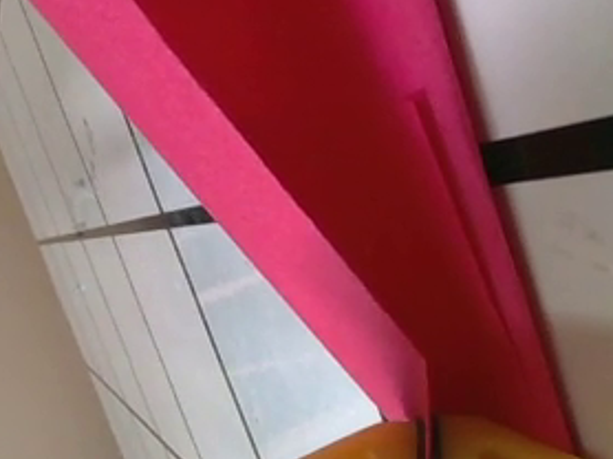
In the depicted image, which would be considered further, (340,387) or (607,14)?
(340,387)

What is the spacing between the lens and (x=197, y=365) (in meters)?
0.256

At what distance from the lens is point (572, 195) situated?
0.068 metres

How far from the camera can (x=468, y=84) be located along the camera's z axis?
7.5 cm

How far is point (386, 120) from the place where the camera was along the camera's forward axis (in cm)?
8.0

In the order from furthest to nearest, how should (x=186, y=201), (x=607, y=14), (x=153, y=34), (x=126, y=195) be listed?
(x=126, y=195), (x=186, y=201), (x=153, y=34), (x=607, y=14)

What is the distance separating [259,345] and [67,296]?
0.471 m

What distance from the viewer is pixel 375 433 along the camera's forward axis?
0.087m

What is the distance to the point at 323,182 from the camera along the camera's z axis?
82mm

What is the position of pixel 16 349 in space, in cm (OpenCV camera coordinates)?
(-22.5, 9.2, 72.6)

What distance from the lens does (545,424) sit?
0.275 feet

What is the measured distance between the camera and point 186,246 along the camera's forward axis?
0.682 ft

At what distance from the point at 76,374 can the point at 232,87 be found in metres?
0.695

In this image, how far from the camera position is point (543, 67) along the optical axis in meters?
0.065

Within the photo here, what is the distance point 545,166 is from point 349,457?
1.29 inches

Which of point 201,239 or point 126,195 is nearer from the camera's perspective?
point 201,239

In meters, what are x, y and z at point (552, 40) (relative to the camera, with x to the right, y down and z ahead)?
(0.018, -0.014, 0.062)

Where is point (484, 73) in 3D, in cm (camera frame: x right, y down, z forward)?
(1.5, -1.3, 7.2)

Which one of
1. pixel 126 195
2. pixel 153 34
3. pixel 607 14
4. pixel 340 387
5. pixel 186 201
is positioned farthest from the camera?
pixel 126 195

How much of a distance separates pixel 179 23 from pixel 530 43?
0.031 metres

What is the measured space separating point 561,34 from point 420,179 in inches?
0.91

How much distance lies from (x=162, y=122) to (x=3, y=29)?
327mm

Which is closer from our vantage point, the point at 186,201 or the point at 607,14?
the point at 607,14
